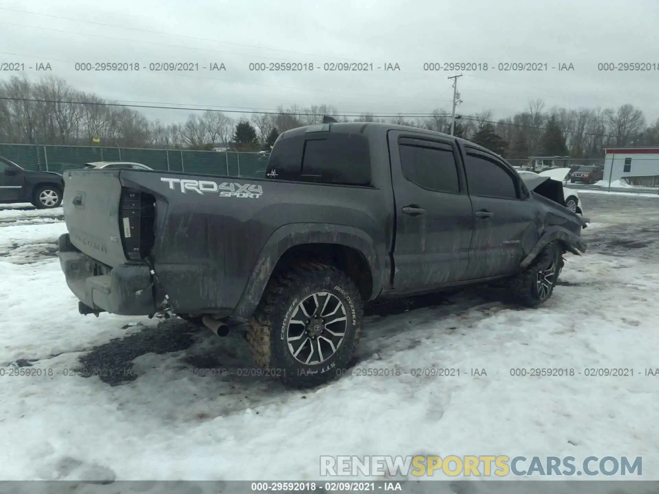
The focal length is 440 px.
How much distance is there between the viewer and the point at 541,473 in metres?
2.42

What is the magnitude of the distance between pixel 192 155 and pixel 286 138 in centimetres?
2799

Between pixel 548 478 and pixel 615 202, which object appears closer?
pixel 548 478

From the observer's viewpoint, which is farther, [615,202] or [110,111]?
[110,111]

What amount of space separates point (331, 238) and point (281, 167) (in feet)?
4.98

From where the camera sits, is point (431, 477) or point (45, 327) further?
point (45, 327)

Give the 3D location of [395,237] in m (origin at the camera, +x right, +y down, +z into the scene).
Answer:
(0.54, -0.08, 3.63)

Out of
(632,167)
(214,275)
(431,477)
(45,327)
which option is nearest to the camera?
(431,477)

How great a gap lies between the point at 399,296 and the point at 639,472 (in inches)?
81.7

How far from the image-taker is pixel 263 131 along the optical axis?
162 feet

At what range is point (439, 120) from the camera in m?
51.8

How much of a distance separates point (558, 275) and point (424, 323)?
208 centimetres

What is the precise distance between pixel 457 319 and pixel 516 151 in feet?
217

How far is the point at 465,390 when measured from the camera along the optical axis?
3199 millimetres

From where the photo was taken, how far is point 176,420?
9.53ft

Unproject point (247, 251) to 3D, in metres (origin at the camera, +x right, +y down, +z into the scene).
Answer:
(-0.53, 0.03, 2.87)

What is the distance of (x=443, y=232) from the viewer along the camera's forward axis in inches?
157

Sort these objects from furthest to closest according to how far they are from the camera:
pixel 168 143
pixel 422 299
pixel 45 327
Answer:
pixel 168 143, pixel 422 299, pixel 45 327

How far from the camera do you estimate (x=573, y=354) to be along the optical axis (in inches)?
149

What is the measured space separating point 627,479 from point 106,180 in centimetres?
347

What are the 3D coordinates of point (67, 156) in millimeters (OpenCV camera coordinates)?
(-15732, -5443, 26531)

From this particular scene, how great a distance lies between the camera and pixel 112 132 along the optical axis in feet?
171

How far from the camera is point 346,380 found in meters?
3.36
